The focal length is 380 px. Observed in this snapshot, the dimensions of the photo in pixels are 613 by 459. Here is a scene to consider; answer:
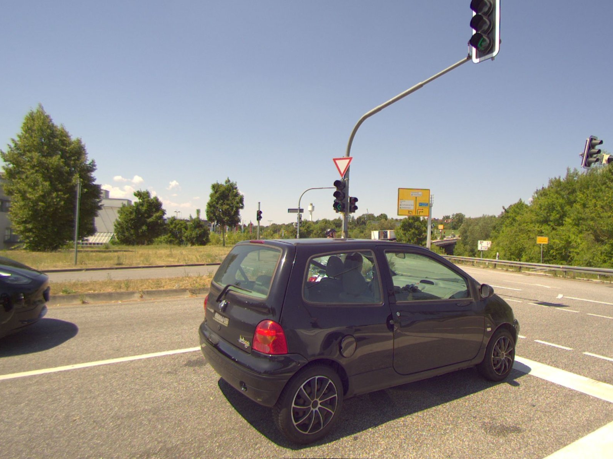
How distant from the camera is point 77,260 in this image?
48.1 feet

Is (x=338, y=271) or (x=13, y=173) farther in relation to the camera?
(x=13, y=173)

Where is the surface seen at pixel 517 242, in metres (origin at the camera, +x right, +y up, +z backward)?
(24.33, -1.48, -42.33)

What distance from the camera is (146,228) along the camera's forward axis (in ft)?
137

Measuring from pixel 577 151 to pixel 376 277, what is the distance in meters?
17.1

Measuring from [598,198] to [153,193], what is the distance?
43983 mm

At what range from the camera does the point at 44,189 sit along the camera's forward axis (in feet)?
72.6

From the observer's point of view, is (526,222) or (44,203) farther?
(526,222)

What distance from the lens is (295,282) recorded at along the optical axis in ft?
13.3

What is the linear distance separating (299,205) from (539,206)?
2740 centimetres

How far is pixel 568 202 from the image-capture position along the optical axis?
128 ft

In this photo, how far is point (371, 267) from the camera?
3.04 metres

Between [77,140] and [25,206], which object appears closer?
[25,206]

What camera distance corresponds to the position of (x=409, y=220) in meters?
59.4

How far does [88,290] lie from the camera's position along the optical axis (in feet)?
24.2

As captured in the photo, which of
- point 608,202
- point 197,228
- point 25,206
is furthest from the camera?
point 197,228

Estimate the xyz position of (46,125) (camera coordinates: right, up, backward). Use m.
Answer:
(-15.20, 5.86, -22.96)

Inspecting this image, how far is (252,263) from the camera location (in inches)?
114

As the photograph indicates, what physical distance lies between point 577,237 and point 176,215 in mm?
57268

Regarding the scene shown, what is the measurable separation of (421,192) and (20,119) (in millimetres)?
41157

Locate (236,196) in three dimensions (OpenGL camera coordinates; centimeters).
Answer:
(-824, 377, -4561)

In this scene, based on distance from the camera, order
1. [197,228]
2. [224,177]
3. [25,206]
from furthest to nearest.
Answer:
[197,228]
[224,177]
[25,206]

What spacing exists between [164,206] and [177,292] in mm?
36898
